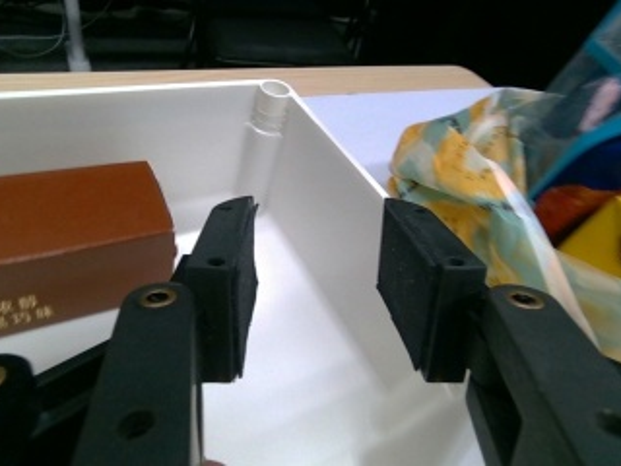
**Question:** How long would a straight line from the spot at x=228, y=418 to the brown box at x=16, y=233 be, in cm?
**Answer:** about 11.7 centimeters

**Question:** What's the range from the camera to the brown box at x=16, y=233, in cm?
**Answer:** about 16.0 centimeters

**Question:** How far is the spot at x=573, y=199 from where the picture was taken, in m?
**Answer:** about 0.205 meters

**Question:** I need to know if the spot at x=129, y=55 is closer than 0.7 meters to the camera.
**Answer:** no

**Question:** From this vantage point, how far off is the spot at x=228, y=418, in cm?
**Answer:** about 18.6 centimeters

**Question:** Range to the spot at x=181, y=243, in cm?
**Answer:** about 24.5 centimeters

